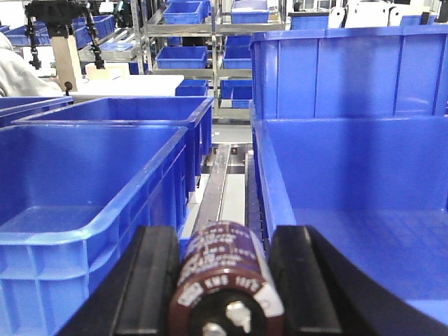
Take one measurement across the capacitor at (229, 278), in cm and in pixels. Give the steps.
Physical size ≈ 2.5 cm
Edge pixels: (178, 278), (271, 278)
Size in pixels = 271 − 178 = 93 px
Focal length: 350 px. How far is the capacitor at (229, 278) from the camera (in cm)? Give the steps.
Distance from the camera = focal length × physical size / size in pixels = 350 × 2.5 / 93 = 9.4 cm
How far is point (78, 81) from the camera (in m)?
1.810
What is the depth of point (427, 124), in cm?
54.7
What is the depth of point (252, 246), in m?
0.107
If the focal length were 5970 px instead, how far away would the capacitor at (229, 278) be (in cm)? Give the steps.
Distance from the camera = focal length × physical size / size in pixels = 5970 × 2.5 / 93 = 160.5 cm
